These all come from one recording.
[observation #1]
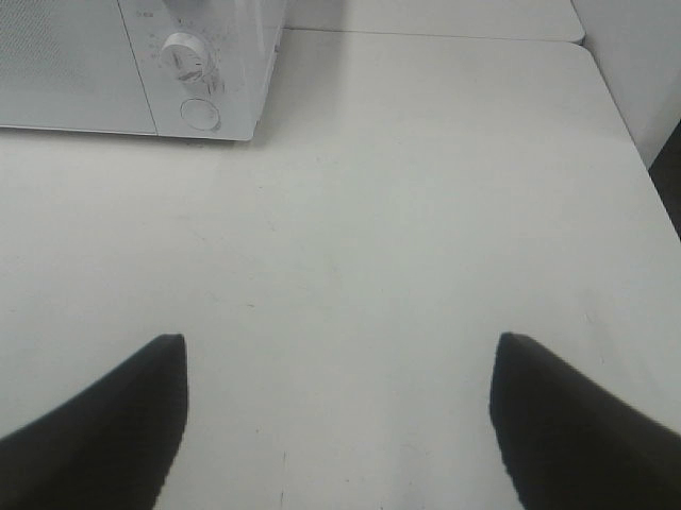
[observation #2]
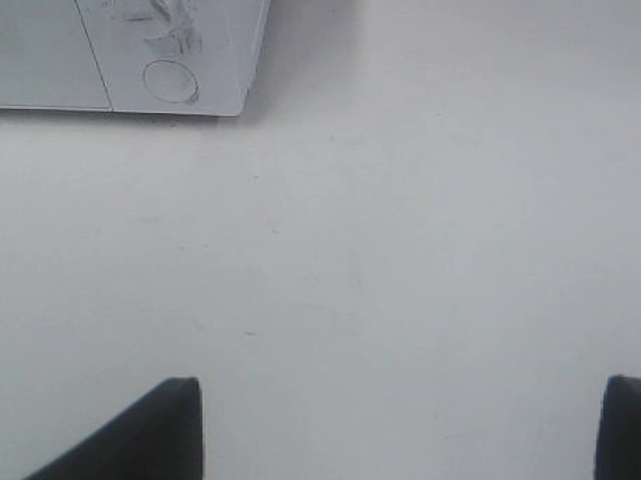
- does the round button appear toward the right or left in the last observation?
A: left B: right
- A
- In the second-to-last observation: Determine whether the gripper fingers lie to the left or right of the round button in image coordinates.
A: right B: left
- A
